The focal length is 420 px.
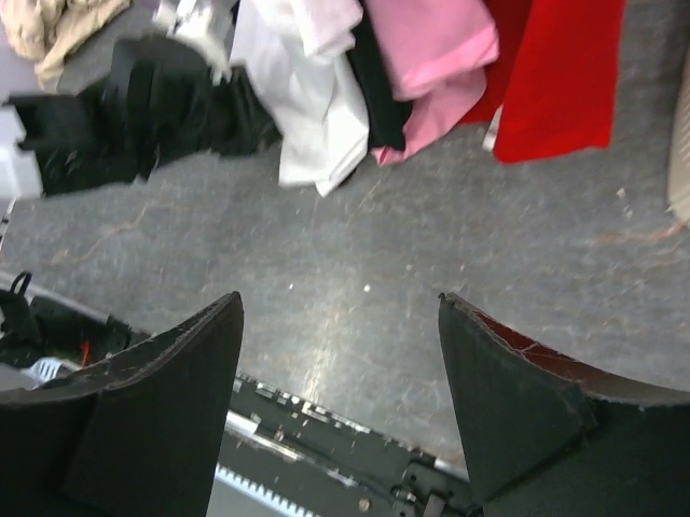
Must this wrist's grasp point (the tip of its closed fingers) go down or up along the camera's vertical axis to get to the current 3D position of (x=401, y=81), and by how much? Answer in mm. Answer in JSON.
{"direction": "up", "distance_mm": 144}

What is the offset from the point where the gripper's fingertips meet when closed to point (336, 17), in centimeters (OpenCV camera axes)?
(-0.3, -16.2, 10.0)

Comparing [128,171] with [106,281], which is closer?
[128,171]

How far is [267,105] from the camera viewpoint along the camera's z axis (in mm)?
550

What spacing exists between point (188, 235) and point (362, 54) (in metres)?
0.401

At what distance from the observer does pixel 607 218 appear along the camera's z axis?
0.434 metres

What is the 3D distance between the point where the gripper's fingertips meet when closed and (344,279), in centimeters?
36.1

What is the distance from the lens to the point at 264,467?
500 millimetres

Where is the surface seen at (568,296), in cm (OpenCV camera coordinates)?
(23.2, 3.8, 43.4)

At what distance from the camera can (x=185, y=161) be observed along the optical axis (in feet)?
2.002

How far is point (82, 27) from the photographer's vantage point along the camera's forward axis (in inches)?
27.08

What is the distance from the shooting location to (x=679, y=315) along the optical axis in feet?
1.320

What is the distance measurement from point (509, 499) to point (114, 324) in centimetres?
63.2

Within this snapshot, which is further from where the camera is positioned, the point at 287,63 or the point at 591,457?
the point at 287,63

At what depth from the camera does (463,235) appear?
18.72 inches

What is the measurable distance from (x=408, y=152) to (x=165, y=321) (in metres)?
0.394

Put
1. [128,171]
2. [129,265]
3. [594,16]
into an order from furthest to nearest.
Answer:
[129,265], [128,171], [594,16]

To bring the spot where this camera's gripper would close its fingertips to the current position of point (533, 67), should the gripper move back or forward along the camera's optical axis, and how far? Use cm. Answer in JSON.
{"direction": "forward", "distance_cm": 12.3}

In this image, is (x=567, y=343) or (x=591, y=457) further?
(x=567, y=343)

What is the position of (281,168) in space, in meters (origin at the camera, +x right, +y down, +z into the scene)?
(-0.079, -0.115, 0.533)

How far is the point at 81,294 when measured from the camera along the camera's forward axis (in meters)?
0.632

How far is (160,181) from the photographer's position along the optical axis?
62.0 centimetres

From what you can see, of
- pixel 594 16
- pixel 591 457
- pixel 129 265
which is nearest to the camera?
pixel 591 457

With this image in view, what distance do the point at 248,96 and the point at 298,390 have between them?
0.343m

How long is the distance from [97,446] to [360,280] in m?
0.446

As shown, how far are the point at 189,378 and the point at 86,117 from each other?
1.095 feet

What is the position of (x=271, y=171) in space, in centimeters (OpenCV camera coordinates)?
(-9.9, -11.8, 56.4)
